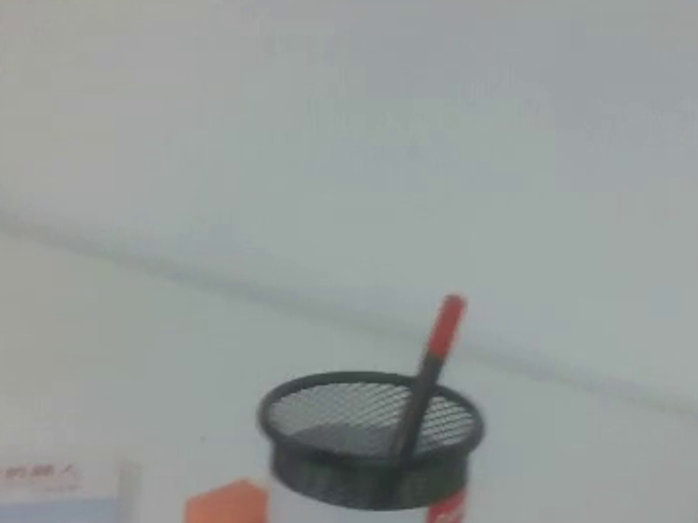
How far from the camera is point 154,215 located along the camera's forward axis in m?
0.97

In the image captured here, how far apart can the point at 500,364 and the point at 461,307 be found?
0.35 meters

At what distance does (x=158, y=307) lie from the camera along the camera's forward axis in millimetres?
904

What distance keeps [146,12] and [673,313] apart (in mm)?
456

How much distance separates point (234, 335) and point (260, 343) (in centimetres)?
2.6

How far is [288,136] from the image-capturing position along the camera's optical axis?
0.87m

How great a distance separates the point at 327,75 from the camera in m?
0.83

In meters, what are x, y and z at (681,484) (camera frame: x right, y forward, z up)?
(0.186, 0.669, -0.126)

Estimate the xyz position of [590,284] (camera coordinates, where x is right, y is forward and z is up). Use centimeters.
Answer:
(15.3, 75.8, -1.5)

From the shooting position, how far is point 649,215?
0.72m

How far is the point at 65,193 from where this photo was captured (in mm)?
1026

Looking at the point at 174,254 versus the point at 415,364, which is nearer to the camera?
the point at 415,364

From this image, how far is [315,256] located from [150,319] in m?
0.13

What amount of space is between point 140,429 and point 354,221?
24.4cm

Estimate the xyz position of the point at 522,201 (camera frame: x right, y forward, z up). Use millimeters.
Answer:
(111, 771, 38)

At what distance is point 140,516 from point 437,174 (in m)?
0.33

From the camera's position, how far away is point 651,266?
733 millimetres

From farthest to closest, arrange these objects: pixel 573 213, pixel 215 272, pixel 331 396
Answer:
pixel 215 272, pixel 573 213, pixel 331 396

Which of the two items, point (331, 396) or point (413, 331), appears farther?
point (413, 331)

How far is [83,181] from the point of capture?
3.314 ft

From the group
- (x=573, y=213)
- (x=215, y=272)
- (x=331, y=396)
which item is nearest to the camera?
(x=331, y=396)

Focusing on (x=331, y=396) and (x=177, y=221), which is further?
(x=177, y=221)

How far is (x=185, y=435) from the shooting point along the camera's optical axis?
2.240 feet
